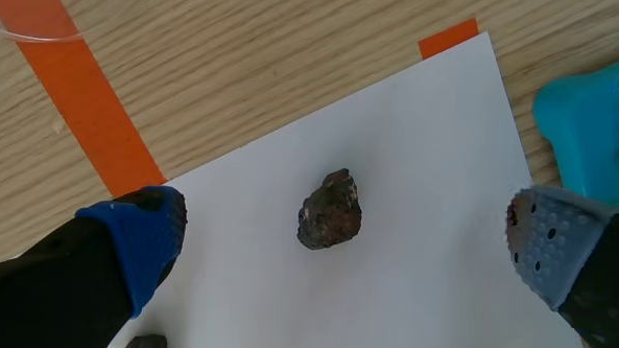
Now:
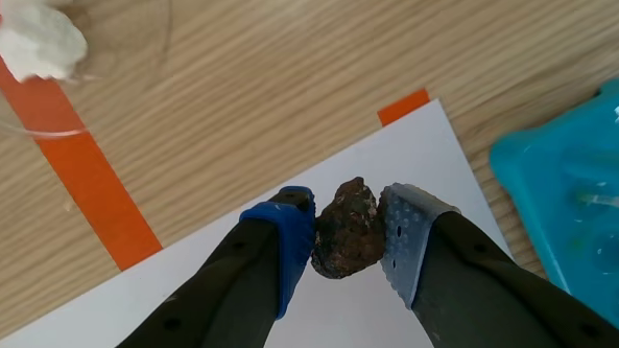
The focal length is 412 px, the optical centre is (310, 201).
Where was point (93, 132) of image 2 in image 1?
[88, 40]
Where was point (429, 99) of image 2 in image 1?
[478, 32]
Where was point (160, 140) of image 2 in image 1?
[168, 56]
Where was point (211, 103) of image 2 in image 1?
[230, 16]
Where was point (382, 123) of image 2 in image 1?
[422, 56]
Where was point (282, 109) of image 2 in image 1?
[312, 29]
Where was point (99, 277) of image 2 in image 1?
hidden
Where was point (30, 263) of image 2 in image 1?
[13, 190]
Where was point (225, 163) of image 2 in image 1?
[243, 88]
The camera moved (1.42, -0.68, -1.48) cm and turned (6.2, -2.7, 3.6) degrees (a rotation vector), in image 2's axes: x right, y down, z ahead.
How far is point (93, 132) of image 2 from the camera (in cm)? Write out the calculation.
Match in image 1: (88, 40)
Lens distortion: small
Corrected for the turn = (88, 40) rotated by (-6.2, 2.7, -3.6) degrees = (112, 105)
Disparity in y = 105 - 132 = -27 px
Pixels from centre = 105 - 201 = -96 px
Depth = (focal length × move down - pixels from centre × move ahead) / disparity = (412 × (-0.68) - (-96) × (-1.48)) / (-27) = (-280.16 - 142.08) / (-27) = -422.24 / (-27) = 15.6 cm
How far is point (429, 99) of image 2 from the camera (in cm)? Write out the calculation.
Match in image 1: (478, 32)
Lens distortion: small
Corrected for the turn = (478, 32) rotated by (-6.2, 2.7, -3.6) degrees = (485, 69)
Disparity in x = 485 - 429 = 56 px
Pixels from centre = 485 - 310 = 175 px
Depth = (focal length × move right - pixels from centre × move ahead) / disparity = (412 × 1.42 - 175 × (-1.48)) / 56 = (585.04 - (-259)) / 56 = 844.04 / 56 = 15.1 cm
